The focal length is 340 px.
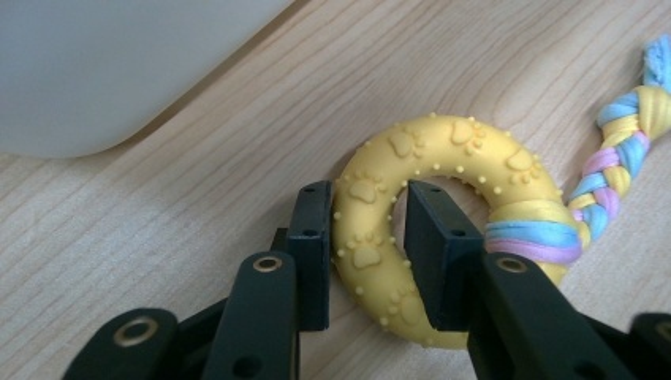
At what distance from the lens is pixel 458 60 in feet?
0.43

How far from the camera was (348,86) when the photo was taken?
12.7 centimetres

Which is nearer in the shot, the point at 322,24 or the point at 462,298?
the point at 462,298

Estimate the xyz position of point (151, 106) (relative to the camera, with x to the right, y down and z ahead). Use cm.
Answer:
(-5.8, -2.6, 10.8)

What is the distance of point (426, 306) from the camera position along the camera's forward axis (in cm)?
8.1

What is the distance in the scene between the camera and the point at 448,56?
5.17 inches

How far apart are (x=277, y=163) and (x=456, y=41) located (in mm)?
84

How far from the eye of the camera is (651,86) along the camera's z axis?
11.6 centimetres

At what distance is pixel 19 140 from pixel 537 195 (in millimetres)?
140

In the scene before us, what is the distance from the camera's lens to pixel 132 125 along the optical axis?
4.30 inches

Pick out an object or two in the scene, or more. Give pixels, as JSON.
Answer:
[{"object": "yellow rubber ring", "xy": [366, 222]}]

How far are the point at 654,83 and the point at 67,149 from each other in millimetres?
196

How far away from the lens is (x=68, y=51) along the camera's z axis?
7.9cm

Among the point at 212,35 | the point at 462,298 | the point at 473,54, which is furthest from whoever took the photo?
the point at 473,54

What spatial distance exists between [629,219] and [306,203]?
11.6cm

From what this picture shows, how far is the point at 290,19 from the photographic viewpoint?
13.3 cm

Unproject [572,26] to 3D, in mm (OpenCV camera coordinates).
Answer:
(95, -65, 136)

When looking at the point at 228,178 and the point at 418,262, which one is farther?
the point at 228,178
